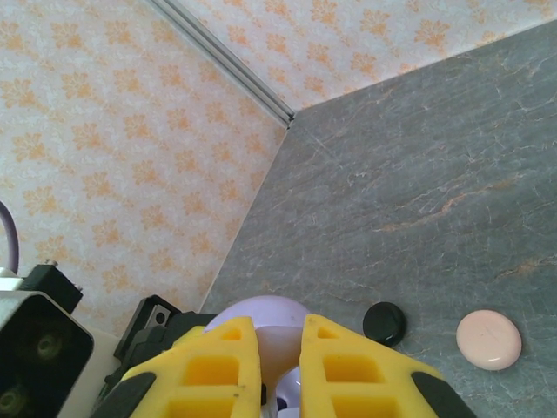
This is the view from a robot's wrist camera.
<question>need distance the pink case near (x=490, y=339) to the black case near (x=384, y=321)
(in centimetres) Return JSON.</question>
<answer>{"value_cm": 10.4}</answer>
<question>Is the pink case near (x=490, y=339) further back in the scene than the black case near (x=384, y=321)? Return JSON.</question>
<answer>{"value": false}</answer>
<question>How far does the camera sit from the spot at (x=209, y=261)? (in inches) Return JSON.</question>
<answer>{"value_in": 31.4}</answer>
